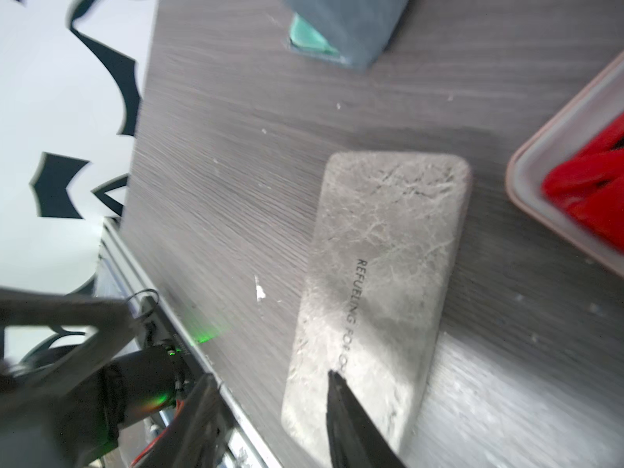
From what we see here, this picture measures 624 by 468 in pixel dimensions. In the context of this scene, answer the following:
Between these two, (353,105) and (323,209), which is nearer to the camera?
(323,209)

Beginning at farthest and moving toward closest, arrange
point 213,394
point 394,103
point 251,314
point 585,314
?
point 251,314 > point 394,103 > point 585,314 > point 213,394

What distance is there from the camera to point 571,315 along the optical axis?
119 millimetres

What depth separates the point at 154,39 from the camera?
33.5 centimetres

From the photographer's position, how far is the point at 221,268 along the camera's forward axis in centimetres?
25.0

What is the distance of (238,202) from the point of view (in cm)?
23.5

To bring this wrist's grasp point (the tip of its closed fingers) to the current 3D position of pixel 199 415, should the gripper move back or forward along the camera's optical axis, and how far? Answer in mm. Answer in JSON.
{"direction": "back", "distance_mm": 25}

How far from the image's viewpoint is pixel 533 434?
0.125m

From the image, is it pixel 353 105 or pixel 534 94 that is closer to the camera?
pixel 534 94

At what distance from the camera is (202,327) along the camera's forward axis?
0.885 ft

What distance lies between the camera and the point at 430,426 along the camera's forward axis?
0.483 ft

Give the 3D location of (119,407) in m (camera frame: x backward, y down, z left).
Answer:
(-0.212, 0.144, 0.172)

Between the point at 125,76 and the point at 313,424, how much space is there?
508mm

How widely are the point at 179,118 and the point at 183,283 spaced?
0.182 m

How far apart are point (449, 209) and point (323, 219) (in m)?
0.056

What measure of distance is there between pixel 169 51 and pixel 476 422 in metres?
0.431

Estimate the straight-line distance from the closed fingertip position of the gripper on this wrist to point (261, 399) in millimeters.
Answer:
154

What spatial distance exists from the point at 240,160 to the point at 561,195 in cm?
20.5

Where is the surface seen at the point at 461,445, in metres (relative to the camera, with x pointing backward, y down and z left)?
(-0.140, 0.097, -0.072)

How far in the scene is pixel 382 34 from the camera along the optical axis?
0.435 feet

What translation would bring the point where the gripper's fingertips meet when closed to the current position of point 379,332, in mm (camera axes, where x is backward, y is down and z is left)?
(-30, -9, -42)

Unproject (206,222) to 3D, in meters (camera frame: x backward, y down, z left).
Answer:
(-0.263, -0.012, 0.112)

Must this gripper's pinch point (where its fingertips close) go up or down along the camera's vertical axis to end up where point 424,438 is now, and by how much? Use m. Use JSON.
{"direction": "down", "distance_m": 0.051}

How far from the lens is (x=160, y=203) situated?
0.325 m

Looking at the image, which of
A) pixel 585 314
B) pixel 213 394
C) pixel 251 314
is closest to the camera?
pixel 213 394

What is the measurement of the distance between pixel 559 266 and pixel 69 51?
1.814 ft

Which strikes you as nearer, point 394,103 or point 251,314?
point 394,103
